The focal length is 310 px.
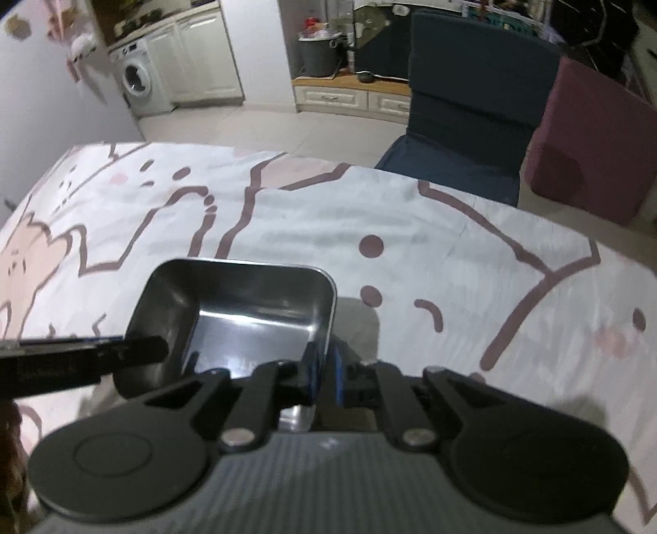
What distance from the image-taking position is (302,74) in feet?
5.59

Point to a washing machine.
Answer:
(136, 80)

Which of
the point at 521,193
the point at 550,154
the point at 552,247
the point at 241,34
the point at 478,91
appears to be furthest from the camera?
the point at 241,34

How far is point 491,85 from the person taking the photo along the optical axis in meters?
0.59

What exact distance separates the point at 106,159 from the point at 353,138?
145.1 cm

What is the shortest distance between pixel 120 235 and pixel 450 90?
32.56 inches

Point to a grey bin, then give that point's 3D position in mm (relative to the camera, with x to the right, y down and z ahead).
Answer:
[318,53], at (-63, -1380, 1493)

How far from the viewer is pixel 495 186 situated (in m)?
0.75

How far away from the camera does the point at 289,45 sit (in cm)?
148.6

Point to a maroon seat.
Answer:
[588, 139]

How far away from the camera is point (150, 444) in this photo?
48mm

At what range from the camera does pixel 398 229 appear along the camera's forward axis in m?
0.25

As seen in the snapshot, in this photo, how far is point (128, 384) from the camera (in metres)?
0.15

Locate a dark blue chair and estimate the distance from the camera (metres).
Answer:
(472, 103), 0.662 metres

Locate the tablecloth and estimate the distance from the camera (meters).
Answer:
(411, 229), 0.253 meters

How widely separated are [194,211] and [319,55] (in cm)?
178.0

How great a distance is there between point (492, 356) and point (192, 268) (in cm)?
21.6

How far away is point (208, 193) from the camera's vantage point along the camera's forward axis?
1.000ft

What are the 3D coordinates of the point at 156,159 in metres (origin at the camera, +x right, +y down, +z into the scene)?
(-0.253, -0.175, 0.371)

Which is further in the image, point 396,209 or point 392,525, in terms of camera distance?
point 396,209

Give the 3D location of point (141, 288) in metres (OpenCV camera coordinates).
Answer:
(-0.176, 0.008, 0.249)

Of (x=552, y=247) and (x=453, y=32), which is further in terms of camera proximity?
(x=453, y=32)
